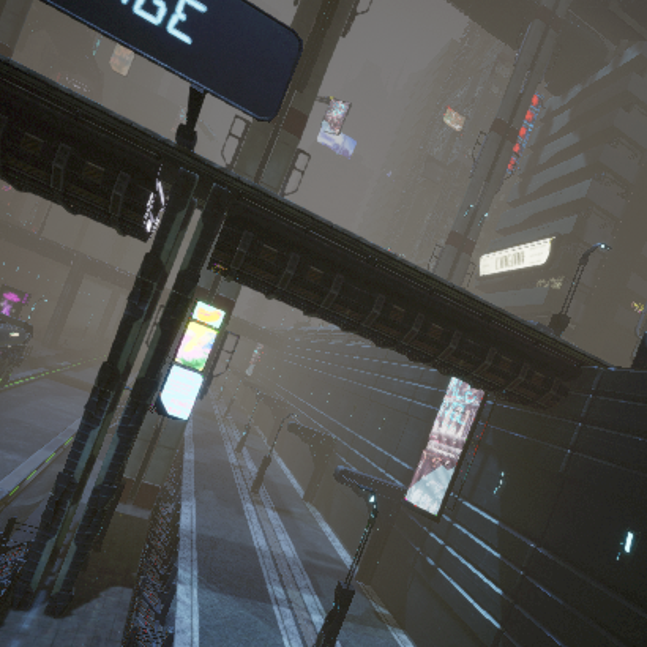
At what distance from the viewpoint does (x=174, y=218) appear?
1366cm

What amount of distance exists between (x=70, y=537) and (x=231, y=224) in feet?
40.6

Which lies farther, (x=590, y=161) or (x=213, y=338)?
(x=590, y=161)

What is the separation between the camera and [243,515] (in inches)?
1041

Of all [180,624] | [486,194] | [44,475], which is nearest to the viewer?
[180,624]

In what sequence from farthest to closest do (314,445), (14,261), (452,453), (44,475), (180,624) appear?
(14,261) → (314,445) → (44,475) → (452,453) → (180,624)

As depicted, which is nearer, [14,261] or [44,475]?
[44,475]

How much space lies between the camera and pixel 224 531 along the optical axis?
23098mm

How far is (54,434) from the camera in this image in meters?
32.5

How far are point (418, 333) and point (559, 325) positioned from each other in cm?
1085

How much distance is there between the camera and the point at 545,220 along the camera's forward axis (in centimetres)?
4612

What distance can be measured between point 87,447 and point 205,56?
9467 millimetres

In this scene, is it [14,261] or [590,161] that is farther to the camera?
[14,261]

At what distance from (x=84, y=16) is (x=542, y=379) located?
1482cm

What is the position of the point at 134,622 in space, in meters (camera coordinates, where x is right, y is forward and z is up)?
(-4.50, 11.47, -7.17)

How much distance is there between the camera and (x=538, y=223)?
46.8 m

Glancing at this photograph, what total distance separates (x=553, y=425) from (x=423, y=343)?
553 centimetres

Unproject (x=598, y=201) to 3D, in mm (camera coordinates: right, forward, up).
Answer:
(21762, 40266, 9393)

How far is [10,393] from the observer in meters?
38.8

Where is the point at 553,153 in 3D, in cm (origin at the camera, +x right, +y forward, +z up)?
(2098, 4728, 1509)

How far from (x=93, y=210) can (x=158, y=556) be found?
11.6 metres

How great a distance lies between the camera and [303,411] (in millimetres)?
46309

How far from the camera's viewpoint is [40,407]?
124ft
